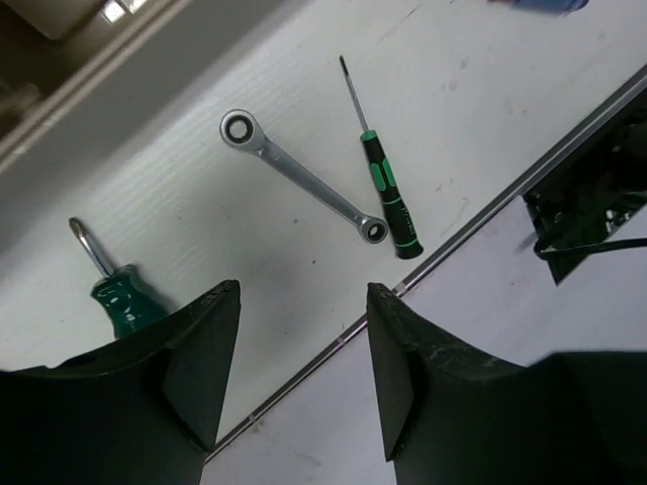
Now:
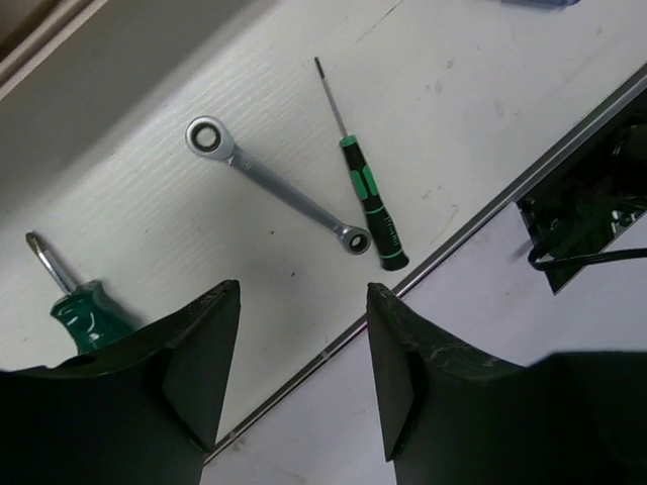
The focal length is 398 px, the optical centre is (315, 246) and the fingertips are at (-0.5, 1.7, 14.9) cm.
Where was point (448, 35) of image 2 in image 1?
[462, 37]
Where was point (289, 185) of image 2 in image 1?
[313, 176]
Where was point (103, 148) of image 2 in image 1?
[143, 137]
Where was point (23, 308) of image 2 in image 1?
[62, 290]
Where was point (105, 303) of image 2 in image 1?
[140, 286]
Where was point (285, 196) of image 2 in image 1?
[310, 187]
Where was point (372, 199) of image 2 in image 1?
[390, 190]
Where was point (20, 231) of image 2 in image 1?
[63, 216]
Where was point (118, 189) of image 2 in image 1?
[155, 177]
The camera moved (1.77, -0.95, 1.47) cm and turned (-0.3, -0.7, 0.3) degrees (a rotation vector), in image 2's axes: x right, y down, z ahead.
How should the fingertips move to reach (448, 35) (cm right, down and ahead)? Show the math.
Match in image 1: (462, 37)
Lens distortion: small
With the camera's turn undone = (462, 37) rotated by (0.3, 0.7, -0.3) degrees = (467, 33)
Disparity in x = 467 - 448 = 19 px
Pixels from centre = 467 - 315 = 152 px
Depth = (focal length × move right - pixels from centre × move ahead) / disparity = (398 × 1.77 - 152 × 1.47) / 19 = (704.46 - 223.44) / 19 = 481.02 / 19 = 25.3 cm
Right of the camera ≈ 8.5 cm
Down from the camera ≈ -13.6 cm
From the fingertips = (right, down, depth) - fingertips = (8.5, -13.6, 25.3) - (-0.5, 1.7, 14.9) = (9.0, -15.3, 10.4) cm
Between the fingers? no
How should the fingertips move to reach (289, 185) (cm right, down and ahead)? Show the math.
Match in image 1: (313, 176)
Lens distortion: small
With the camera's turn undone = (313, 176) rotated by (0.3, 0.7, -0.3) degrees = (317, 174)
Disparity in x = 317 - 289 = 28 px
Pixels from centre = 317 - 315 = 2 px
Depth = (focal length × move right - pixels from centre × move ahead) / disparity = (398 × 1.77 - 2 × 1.47) / 28 = (704.46 - 2.94) / 28 = 701.52 / 28 = 25.1 cm
Right of the camera = (x - centre x) × depth / focal length = (289 - 315) × 25.1 / 398 = -1.6 cm
Down from the camera = (y - centre y) × depth / focal length = (185 - 246) × 25.1 / 398 = -3.8 cm
From the fingertips = (right, down, depth) - fingertips = (-1.6, -3.8, 25.1) - (-0.5, 1.7, 14.9) = (-1.1, -5.5, 10.2) cm
Between the fingers? no
